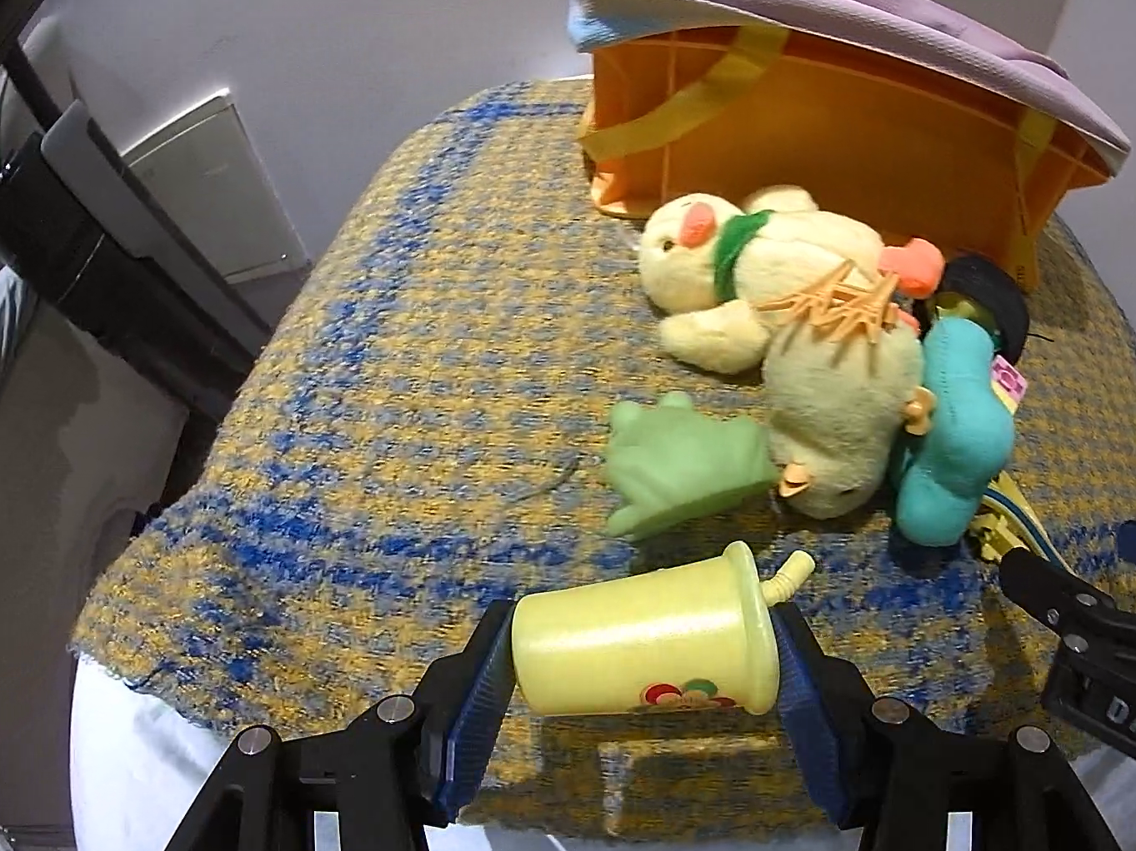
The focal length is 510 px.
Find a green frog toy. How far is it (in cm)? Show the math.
Location: (682, 464)
Edges: (605, 475), (769, 445)
Apparent span = sqrt((769 - 605)**2 + (475 - 445)**2) = 167 px
True span ~ 4.8 cm
Distance = focal length * true span / apparent span = 510 * 4.8 / 167 = 14.7 cm
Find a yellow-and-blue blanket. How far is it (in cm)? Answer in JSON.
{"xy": [382, 385], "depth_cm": 20.2}
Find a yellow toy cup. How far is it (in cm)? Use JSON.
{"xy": [648, 647], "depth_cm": 9.9}
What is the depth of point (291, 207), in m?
0.500
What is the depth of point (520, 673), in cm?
10.3
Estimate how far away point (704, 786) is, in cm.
13.8
